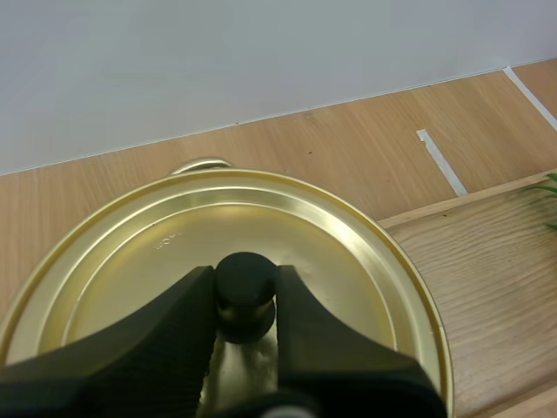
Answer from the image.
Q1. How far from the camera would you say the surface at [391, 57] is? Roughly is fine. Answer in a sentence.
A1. The camera is 0.34 meters from the surface at [391, 57].

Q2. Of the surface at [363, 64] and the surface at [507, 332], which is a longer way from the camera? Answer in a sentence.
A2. The surface at [363, 64] is deeper.

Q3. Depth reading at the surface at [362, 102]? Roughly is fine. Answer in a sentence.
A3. It's roughly 0.38 meters from the lens.

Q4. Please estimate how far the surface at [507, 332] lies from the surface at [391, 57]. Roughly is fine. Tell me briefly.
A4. ~0.27 meters

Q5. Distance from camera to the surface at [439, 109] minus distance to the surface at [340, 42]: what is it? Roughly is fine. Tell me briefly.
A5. 0.09 meters more distance.

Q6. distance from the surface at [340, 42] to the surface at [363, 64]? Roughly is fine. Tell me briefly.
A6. 0.05 meters

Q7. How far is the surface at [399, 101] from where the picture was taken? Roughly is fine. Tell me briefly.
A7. Roughly 0.38 meters.

